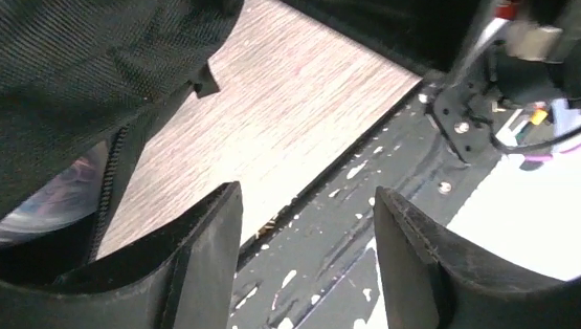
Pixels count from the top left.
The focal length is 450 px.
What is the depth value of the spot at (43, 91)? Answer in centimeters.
12
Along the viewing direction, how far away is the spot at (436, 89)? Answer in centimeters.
39
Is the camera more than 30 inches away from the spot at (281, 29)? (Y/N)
N.
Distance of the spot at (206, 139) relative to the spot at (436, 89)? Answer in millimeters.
210
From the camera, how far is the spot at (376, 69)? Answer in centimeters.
36
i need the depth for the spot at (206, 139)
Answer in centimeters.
30
